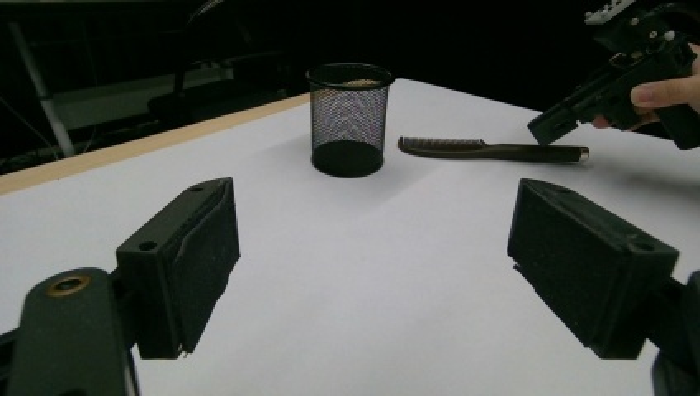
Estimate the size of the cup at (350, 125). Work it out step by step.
Physical span ~ 12.9 cm
Edge pixels: (350, 63), (350, 177)
Span in the image = 177 - 63 = 114 px
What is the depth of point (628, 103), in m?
0.34
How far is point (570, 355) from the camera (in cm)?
21.6
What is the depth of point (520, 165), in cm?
42.0
